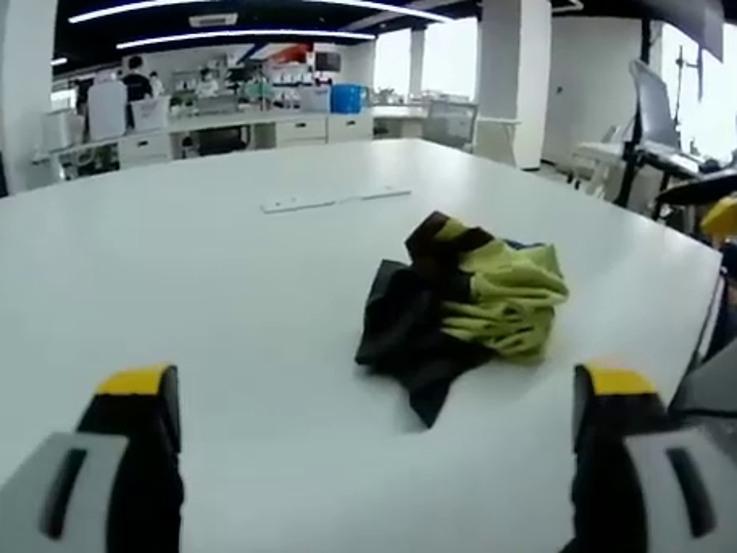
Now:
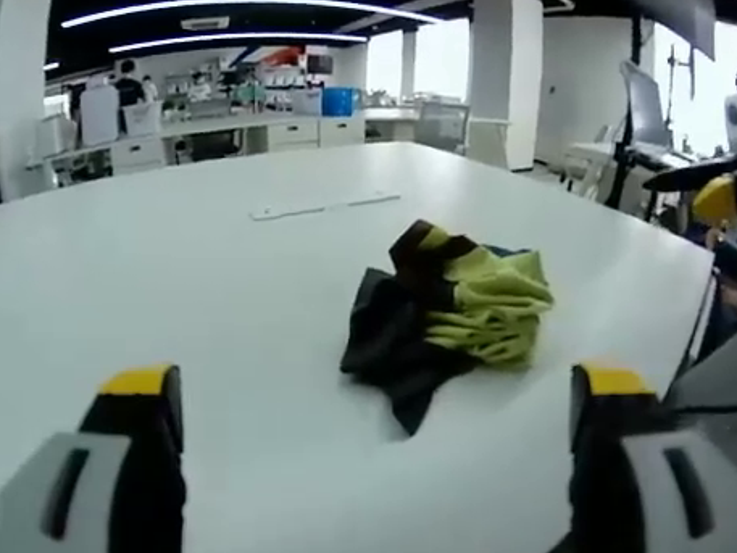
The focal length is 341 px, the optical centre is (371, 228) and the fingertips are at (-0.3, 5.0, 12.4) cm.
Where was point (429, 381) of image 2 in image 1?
[447, 371]
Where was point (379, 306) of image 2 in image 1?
[395, 295]
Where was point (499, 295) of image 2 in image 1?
[515, 287]
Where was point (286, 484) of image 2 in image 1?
[297, 477]
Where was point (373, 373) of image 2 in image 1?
[389, 362]
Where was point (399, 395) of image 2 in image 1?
[416, 386]
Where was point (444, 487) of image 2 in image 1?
[459, 480]
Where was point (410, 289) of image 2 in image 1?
[426, 278]
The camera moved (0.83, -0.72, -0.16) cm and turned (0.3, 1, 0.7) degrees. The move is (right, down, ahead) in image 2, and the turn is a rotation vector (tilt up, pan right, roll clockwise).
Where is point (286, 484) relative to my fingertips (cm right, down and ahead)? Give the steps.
Same point in image 1: (297, 477)
Lens distortion: too large to triangulate
Depth ≈ 16.1 cm
Right of the camera ≈ -5.3 cm
Down from the camera ≈ 15.8 cm
Offset = (right, down, depth) - fingertips = (-5.3, 15.8, 16.1) - (-0.3, 5.0, 12.4) = (-5.0, 10.8, 3.7) cm
Between the fingers? no
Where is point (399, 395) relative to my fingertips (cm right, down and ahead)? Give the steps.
Same point in image 1: (416, 386)
Lens distortion: too large to triangulate
Depth ≈ 21.7 cm
Right of the camera ≈ 1.9 cm
Down from the camera ≈ 11.7 cm
Offset = (right, down, depth) - fingertips = (1.9, 11.7, 21.7) - (-0.3, 5.0, 12.4) = (2.2, 6.7, 9.3) cm
Between the fingers? no
